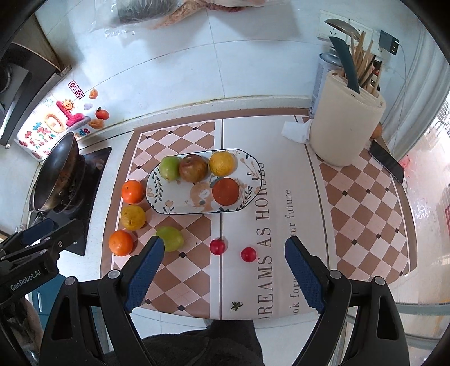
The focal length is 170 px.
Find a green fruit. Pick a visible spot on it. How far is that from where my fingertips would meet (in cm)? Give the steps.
Where the fingertips would meet: pixel (225, 238), depth ≈ 12.9 cm
Green fruit: pixel (172, 238), depth ≈ 32.1 cm
Ahead = object depth - fingertip depth = 32.1 - 12.9 = 19.2 cm
Right of the fingertips ≈ -10.2 cm
Down from the fingertips ≈ 5.6 cm
Straight-line distance = √(ahead² + right² + down²) = √(19.2² + (-10.2)² + 5.6²) = 22.5 cm
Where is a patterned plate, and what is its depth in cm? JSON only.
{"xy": [177, 197], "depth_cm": 39.7}
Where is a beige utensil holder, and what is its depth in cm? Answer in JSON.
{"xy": [347, 117], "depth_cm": 25.3}
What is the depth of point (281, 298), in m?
0.278
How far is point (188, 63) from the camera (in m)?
0.359
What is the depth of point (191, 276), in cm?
32.3
